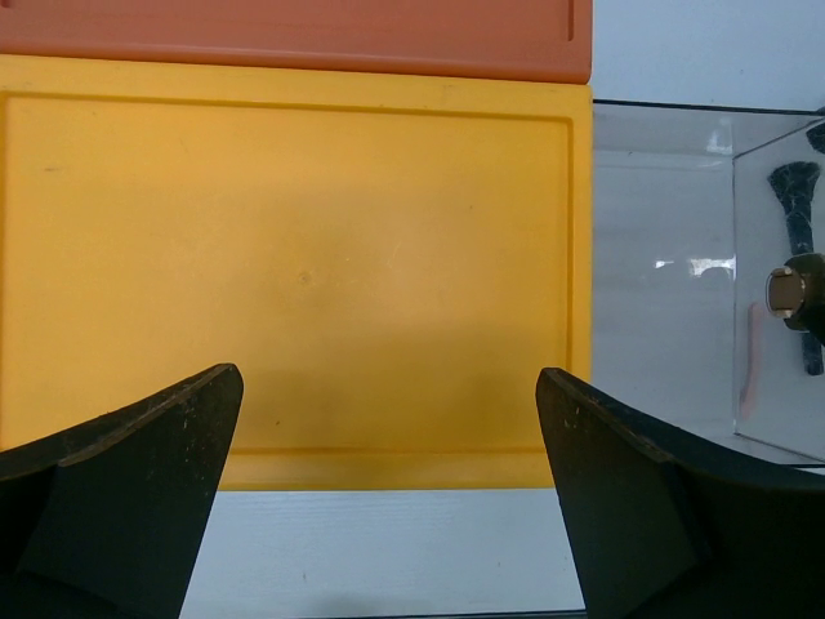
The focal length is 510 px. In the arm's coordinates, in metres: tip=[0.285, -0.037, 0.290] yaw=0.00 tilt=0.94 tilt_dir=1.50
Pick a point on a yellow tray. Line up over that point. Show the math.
Yellow tray: at (368, 239)
Going straight down, the gripper lands at: (382, 367)
Offset right in the image ≈ -0.006 m
Offset up in the image ≈ 0.050 m
Image right, in the arm's axes = (cos(yaw), sin(yaw)) = (cos(0.00), sin(0.00)) = (1.000, 0.000)
Image up, in the arm's axes = (-sin(yaw), cos(yaw)) = (0.000, 1.000)
Move = offset right × image right + offset up × image up = -0.006 × (1.000, 0.000) + 0.050 × (0.000, 1.000) = (-0.006, 0.050) m
New position = tip + move = (0.285, -0.037) + (-0.006, 0.050) = (0.279, 0.013) m
Length of the move = √((-0.006)² + 0.050²) = 0.050 m
Lined up before the move (within 0.02 m)? 0.050 ≥ 0.02, so no
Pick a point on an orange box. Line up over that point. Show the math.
Orange box: at (499, 39)
Going straight down, the gripper lands at: (382, 367)
Offset right in the image ≈ 0.046 m
Offset up in the image ≈ 0.131 m
Image right, in the arm's axes = (cos(yaw), sin(yaw)) = (cos(0.00), sin(0.00)) = (1.000, 0.000)
Image up, in the arm's axes = (-sin(yaw), cos(yaw)) = (0.000, 1.000)
Move = offset right × image right + offset up × image up = 0.046 × (1.000, 0.000) + 0.131 × (0.000, 1.000) = (0.046, 0.131) m
New position = tip + move = (0.285, -0.037) + (0.046, 0.131) = (0.331, 0.094) m
Length of the move = √(0.046² + 0.131²) = 0.139 m
Lined up before the move (within 0.02 m)? 0.139 ≥ 0.02, so no
